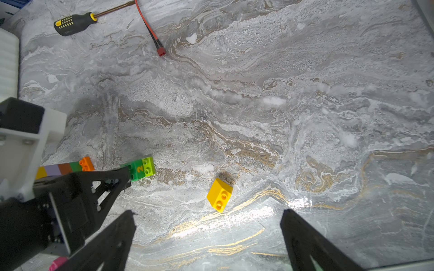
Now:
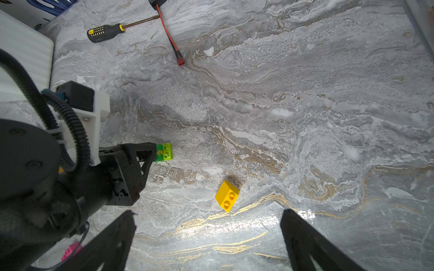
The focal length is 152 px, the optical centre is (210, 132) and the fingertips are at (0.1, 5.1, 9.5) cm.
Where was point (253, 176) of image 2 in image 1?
[246, 171]
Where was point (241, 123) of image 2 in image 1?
[230, 115]
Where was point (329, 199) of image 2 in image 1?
[326, 190]
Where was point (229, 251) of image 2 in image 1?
[225, 253]
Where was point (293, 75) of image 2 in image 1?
[283, 60]
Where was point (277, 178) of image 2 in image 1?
[272, 172]
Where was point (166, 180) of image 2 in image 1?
[154, 182]
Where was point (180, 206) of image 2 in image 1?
[170, 209]
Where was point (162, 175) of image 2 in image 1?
[149, 178]
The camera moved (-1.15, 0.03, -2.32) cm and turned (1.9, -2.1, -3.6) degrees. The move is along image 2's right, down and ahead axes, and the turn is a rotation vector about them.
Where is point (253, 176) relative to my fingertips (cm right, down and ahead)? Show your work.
In image 1: (246, 171)
Lens distortion: small
Without the rotation = (246, 171) rotated by (-1.9, 2.1, 3.6) degrees = (250, 179)
Shift in x = 250 - 253 = -3 px, too small to triangulate
Depth by eye ~ 26.6 cm
Right of the camera ~ 7.5 cm
Down from the camera ~ 7.1 cm
Offset = (right, down, depth) - fingertips = (7.5, 7.1, 26.6) - (0.1, 5.1, 9.5) = (7.4, 2.0, 17.1) cm
Between the fingers? no
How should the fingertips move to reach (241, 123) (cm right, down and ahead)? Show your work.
In image 1: (230, 115)
Lens distortion: small
Without the rotation = (230, 115) rotated by (-1.9, 2.1, 3.6) degrees = (237, 121)
Shift in x = 237 - 241 = -4 px, too small to triangulate
Depth by eye ~ 28.0 cm
Right of the camera = (x - centre x) * depth / focal length = (241 - 210) * 28.0 / 152 = 5.7 cm
Down from the camera = (y - centre y) * depth / focal length = (123 - 132) * 28.0 / 152 = -1.7 cm
Offset = (right, down, depth) - fingertips = (5.7, -1.7, 28.0) - (0.1, 5.1, 9.5) = (5.6, -6.8, 18.5) cm
Between the fingers? no
